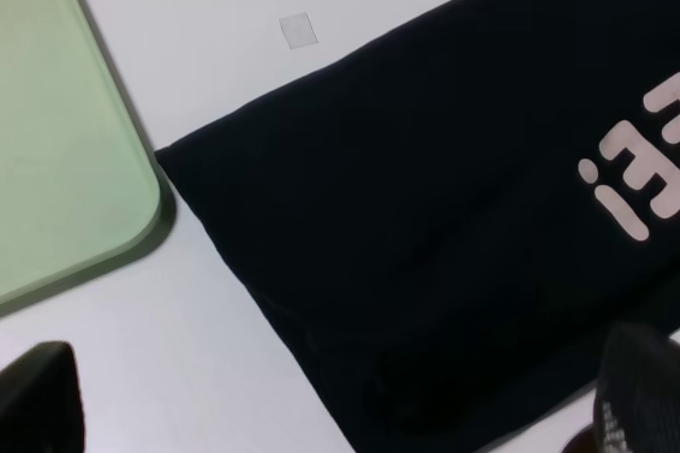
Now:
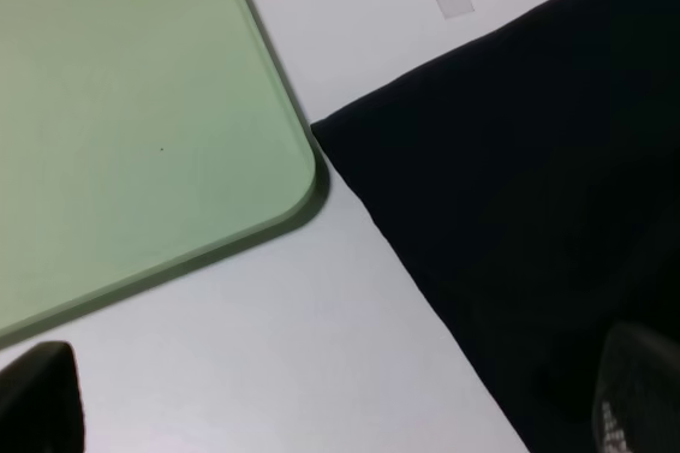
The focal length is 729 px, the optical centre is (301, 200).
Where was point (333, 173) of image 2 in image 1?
[179, 200]
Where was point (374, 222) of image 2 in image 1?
[218, 250]
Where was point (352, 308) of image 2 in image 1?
[197, 337]
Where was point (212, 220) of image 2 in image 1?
[50, 252]
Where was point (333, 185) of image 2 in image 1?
[179, 212]
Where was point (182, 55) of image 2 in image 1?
[20, 80]
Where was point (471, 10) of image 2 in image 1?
[314, 42]
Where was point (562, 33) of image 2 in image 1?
[397, 65]
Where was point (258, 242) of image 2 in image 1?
[100, 273]
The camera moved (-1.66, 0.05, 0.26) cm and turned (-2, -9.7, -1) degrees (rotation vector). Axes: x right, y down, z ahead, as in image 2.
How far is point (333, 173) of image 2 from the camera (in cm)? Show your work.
Match in image 1: (179, 200)
Lens distortion: small
Without the rotation = (179, 200) rotated by (2, 9.7, 1) degrees = (304, 174)
Parallax in x = 304 - 333 = -29 px
Pixels from centre = 304 - 301 = 3 px
Depth = (focal length × move right - pixels from centre × move ahead) / parallax = (729 × (-1.66) - 3 × 0.26) / (-29) = (-1210.14 - 0.78) / (-29) = -1210.92 / (-29) = 41.8 cm
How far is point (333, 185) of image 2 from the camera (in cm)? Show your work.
Match in image 1: (179, 212)
Lens distortion: small
Without the rotation = (179, 212) rotated by (2, 9.7, 1) degrees = (304, 185)
Parallax in x = 304 - 333 = -29 px
Pixels from centre = 304 - 301 = 3 px
Depth = (focal length × move right - pixels from centre × move ahead) / parallax = (729 × (-1.66) - 3 × 0.26) / (-29) = (-1210.14 - 0.78) / (-29) = -1210.92 / (-29) = 41.8 cm
